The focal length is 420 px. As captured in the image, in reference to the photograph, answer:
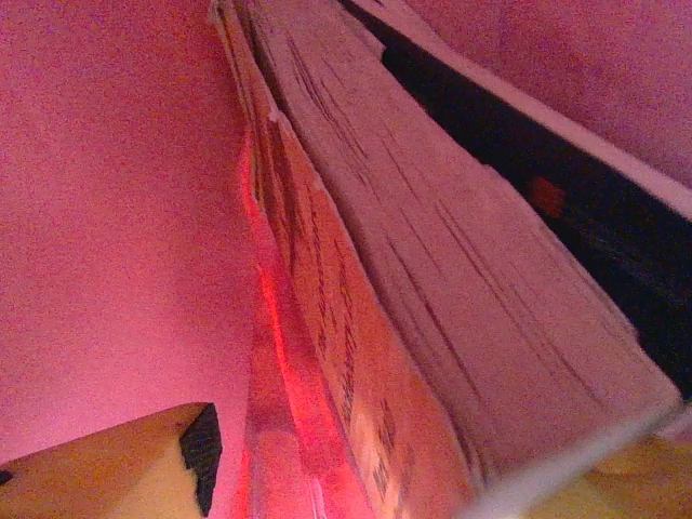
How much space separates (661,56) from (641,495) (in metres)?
0.09

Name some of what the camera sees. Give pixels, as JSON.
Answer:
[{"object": "books", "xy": [433, 270]}]

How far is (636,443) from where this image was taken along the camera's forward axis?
0.07m

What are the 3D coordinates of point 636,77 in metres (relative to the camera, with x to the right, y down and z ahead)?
(0.068, -0.043, 0.099)

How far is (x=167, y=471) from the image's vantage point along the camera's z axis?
0.228ft

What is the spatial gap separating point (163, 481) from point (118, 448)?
11 mm

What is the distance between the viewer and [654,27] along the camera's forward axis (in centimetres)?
9.4

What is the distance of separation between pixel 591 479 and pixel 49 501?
7.7 cm

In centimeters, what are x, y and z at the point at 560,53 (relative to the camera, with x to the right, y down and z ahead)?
(5.8, -5.6, 11.4)

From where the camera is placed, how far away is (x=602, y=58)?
4.14 inches

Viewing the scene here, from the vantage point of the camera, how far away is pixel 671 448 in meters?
0.07

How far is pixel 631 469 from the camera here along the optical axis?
0.07m

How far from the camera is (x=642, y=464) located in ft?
0.22

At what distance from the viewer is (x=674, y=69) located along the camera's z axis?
0.09 meters
